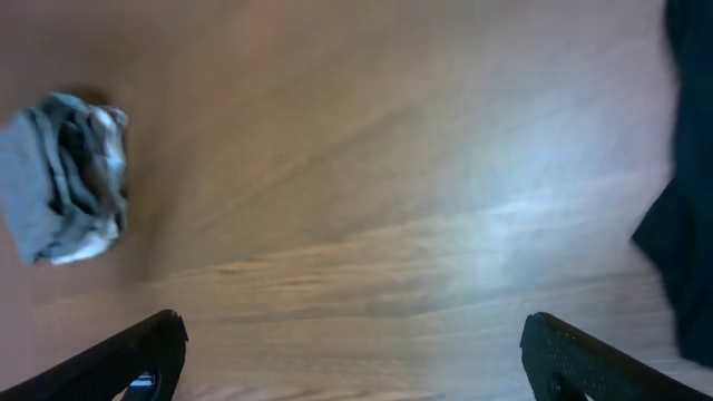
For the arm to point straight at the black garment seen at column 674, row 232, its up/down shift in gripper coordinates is 0.055 m down.
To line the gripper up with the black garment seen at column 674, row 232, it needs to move 0.226 m right.
